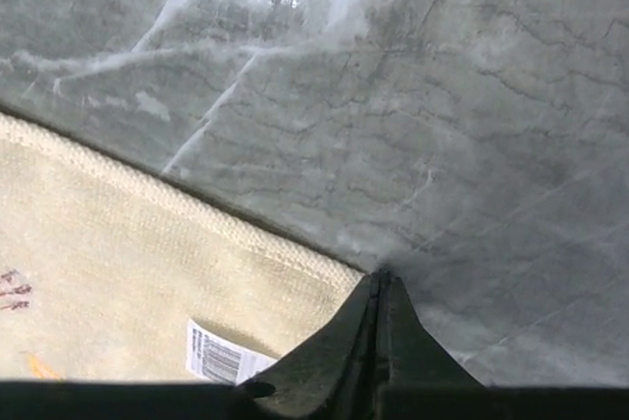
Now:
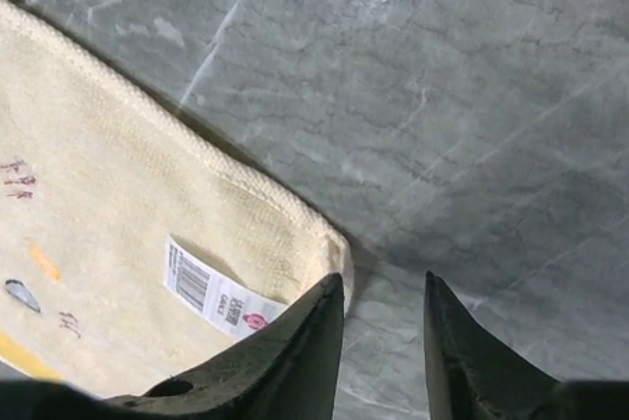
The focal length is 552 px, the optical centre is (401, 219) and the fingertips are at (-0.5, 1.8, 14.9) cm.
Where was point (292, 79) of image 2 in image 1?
[291, 156]
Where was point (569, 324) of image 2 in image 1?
[554, 372]
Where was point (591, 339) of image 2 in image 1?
[572, 384]
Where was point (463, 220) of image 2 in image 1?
[459, 285]
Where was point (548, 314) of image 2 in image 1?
[535, 364]
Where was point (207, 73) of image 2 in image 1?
[194, 148]
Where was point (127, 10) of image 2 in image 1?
[105, 83]
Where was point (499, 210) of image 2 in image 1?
[496, 276]
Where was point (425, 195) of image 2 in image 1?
[423, 264]
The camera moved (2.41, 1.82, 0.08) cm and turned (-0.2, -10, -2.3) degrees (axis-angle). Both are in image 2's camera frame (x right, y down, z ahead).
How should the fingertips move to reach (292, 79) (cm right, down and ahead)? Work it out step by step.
Same point in image 1: (291, 156)
Lens distortion: small
With the camera's turn undone = (291, 156) rotated by (0.2, 10, 2.3) degrees = (391, 153)
Shift in x = 391 − 292 = 99 px
Pixels from centre = 391 − 401 = -10 px
Depth = (focal length × move right − pixels from centre × move ahead) ÷ shift = (552 × 2.41 − (-10) × 0.08) ÷ 99 = (1330.32 − (-0.8)) ÷ 99 = 1331.12 ÷ 99 = 13.4 cm
Right of the camera = (x − centre x) × depth ÷ focal length = (292 − 401) × 13.4 ÷ 552 = -2.6 cm
Down from the camera = (y − centre y) × depth ÷ focal length = (79 − 219) × 13.4 ÷ 552 = -3.4 cm
From the fingertips = (right, down, depth) − fingertips = (-2.6, -3.4, 13.4) − (-0.5, 1.8, 14.9) = (-2.1, -5.2, -1.5) cm
Between the fingers? no
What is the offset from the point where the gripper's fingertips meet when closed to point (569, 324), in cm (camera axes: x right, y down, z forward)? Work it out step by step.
Same point in image 1: (554, 372)
Lens distortion: small
With the camera's turn undone = (554, 372) rotated by (0.2, 10, 2.3) degrees = (657, 388)
Shift in x = 657 − 569 = 88 px
Pixels from centre = 657 − 401 = 256 px
Depth = (focal length × move right − pixels from centre × move ahead) ÷ shift = (552 × 2.41 − 256 × 0.08) ÷ 88 = (1330.32 − 20.48) ÷ 88 = 1309.84 ÷ 88 = 14.9 cm
Right of the camera = (x − centre x) × depth ÷ focal length = (569 − 401) × 14.9 ÷ 552 = 4.5 cm
Down from the camera = (y − centre y) × depth ÷ focal length = (324 − 219) × 14.9 ÷ 552 = 2.8 cm
From the fingertips = (right, down, depth) − fingertips = (4.5, 2.8, 14.9) − (-0.5, 1.8, 14.9) = (5.0, 1.0, 0.0) cm
Between the fingers? no
